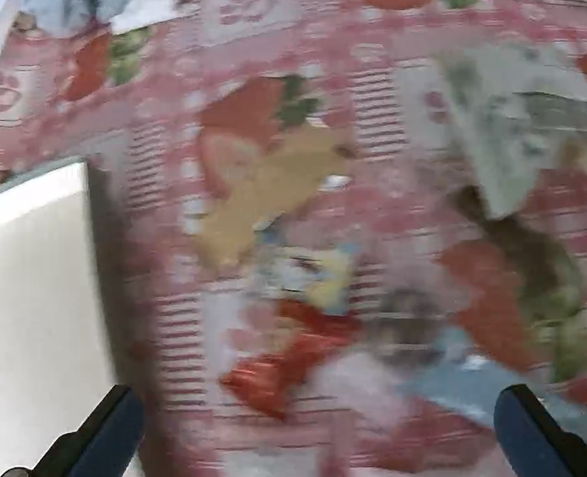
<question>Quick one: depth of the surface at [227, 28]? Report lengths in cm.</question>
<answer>The surface at [227, 28] sits 28.2 cm from the camera.</answer>
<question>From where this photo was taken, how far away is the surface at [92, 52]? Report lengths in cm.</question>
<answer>In camera coordinates, the surface at [92, 52] has a depth of 31.5 cm.</answer>
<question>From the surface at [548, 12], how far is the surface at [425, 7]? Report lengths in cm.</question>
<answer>A string stretched from the surface at [548, 12] to the surface at [425, 7] would measure 9.3 cm.</answer>
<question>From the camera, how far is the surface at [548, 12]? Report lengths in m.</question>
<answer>The surface at [548, 12] is at a depth of 0.226 m.</answer>
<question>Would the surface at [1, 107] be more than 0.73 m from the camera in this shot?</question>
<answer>no</answer>
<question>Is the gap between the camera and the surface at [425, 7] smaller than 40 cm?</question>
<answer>yes</answer>
